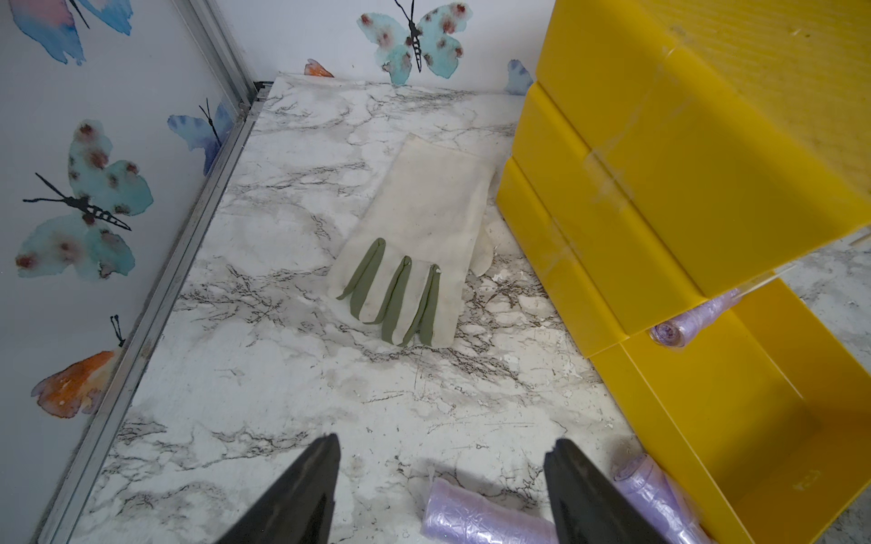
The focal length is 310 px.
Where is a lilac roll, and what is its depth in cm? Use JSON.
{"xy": [461, 518], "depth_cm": 23.0}
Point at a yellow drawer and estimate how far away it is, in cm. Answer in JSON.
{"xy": [645, 286], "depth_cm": 20.8}
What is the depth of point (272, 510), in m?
0.065
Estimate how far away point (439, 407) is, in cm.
28.8
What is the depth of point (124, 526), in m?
0.243
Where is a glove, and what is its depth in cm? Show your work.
Pixel: (400, 267)
Endpoints: (359, 225), (469, 261)
Size in the image = sqrt((469 - 359)^2 + (261 - 225)^2) = 116 px
True size ≈ 13.5 cm
Distance from the camera = focal length * true size / size in the image = 310 * 13.5 / 116 = 36.1 cm
